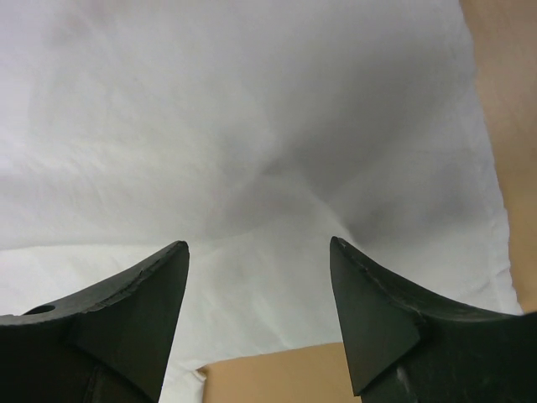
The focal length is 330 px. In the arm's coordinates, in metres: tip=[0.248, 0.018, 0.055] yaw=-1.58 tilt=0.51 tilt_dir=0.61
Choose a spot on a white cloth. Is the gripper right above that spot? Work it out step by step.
White cloth: at (252, 130)
Where the gripper would land: (279, 213)
Gap right in the image ≈ -0.011 m
Gap up in the image ≈ 0.045 m
Image right, in the arm's axes = (cos(yaw), sin(yaw)) = (cos(-1.58), sin(-1.58)) = (-0.009, -1.000)
Image up, in the arm's axes = (-sin(yaw), cos(yaw)) = (1.000, -0.009)
Move = gap right × image right + gap up × image up = -0.011 × (-0.009, -1.000) + 0.045 × (1.000, -0.009) = (0.045, 0.011) m
New position = tip + move = (0.248, 0.018) + (0.045, 0.011) = (0.293, 0.029) m
Length of the move = √(0.045² + 0.011²) = 0.046 m
Lined up (within 0.02 m)? 0.046 ≥ 0.02, so no
